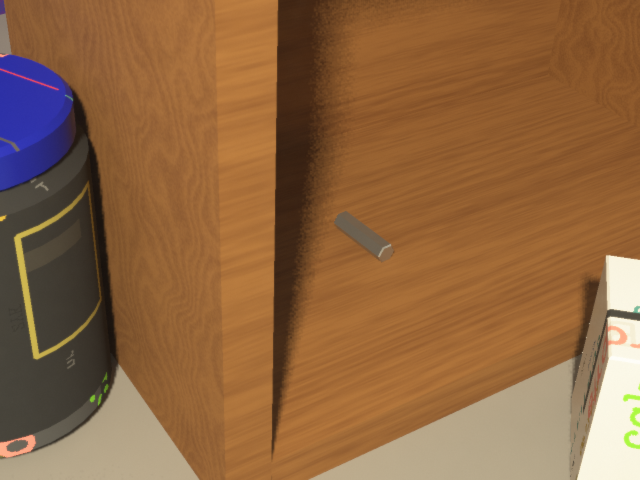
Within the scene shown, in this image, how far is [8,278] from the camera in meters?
0.327

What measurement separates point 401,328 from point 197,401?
10.2 cm

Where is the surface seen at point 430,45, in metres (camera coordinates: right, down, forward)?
(0.058, -0.102, 0.546)

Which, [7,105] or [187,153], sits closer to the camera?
[187,153]

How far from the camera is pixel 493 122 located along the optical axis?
0.560 meters

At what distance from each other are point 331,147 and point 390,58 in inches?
2.19

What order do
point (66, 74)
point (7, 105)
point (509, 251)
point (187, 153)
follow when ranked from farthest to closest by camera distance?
point (509, 251)
point (66, 74)
point (7, 105)
point (187, 153)

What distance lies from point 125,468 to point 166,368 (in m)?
0.041

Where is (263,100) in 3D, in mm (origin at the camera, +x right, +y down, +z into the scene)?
(-15, -37, 272)

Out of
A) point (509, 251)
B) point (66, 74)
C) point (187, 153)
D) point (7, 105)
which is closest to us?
point (187, 153)

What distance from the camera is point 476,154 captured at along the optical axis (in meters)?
0.531

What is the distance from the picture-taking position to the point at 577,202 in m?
0.497

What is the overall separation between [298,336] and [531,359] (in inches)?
3.68

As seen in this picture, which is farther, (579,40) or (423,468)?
(579,40)

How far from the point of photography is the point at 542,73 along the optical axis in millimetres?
607

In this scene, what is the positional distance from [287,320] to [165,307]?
81 mm

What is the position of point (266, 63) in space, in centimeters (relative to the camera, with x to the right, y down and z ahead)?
(-1.4, -4.5, 26.7)

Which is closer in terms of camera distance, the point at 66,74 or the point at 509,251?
the point at 66,74

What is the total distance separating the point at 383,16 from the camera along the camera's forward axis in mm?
519

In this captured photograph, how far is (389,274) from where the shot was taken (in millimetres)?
445

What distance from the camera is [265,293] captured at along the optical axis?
12.20 inches

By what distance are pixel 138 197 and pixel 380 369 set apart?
118 mm

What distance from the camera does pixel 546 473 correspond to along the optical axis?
1.242 feet
